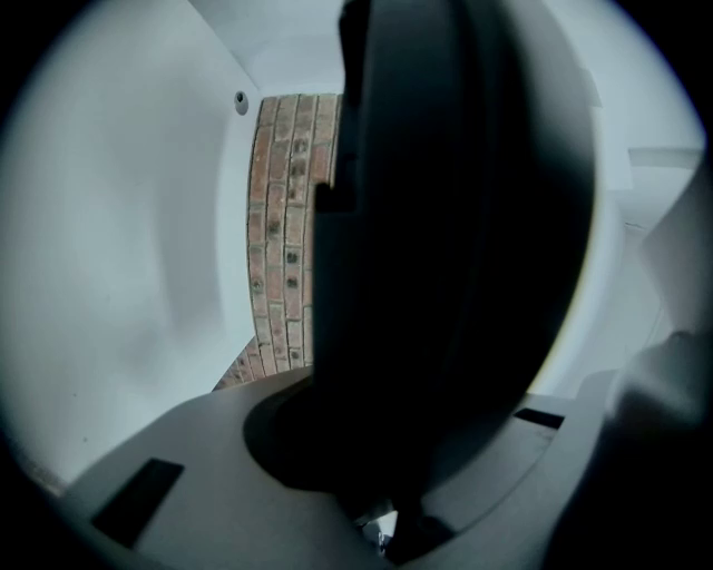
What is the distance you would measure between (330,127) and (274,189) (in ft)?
0.757

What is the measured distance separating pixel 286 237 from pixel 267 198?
125 mm

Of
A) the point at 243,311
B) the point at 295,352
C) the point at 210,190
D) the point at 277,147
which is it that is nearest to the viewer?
the point at 210,190

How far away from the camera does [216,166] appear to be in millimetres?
270

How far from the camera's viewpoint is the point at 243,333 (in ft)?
1.584

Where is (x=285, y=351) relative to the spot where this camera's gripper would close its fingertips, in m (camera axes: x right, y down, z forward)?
(-0.277, 0.206, 0.483)

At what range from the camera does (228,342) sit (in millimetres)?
407

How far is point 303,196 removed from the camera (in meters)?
0.419

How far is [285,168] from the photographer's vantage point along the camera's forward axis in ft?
1.276

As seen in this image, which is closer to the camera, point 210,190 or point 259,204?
point 210,190

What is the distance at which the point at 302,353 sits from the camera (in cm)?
60.0

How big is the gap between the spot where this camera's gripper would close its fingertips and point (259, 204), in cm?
50.4

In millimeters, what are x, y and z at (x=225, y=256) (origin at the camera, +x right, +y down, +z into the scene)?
(-341, -71, 374)

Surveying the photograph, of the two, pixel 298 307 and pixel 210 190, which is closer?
pixel 210 190

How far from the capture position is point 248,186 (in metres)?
0.397

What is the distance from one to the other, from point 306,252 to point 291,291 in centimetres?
13.6

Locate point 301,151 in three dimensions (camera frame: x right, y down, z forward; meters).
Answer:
(-0.148, -0.357, 0.376)

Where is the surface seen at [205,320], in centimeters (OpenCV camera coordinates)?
(-35.7, 8.6, 31.8)

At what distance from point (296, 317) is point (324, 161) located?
48.2cm

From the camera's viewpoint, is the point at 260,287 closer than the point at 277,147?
No

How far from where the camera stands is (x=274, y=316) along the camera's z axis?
1.772 ft

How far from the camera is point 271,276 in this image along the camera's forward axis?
0.492 m

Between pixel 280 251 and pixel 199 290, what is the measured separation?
0.238 m

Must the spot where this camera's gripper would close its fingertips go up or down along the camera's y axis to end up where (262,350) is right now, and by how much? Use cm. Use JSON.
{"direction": "down", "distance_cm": 20.8}

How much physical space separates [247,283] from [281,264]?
13.7 centimetres

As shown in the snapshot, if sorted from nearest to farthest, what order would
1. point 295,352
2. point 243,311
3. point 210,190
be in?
point 210,190, point 243,311, point 295,352
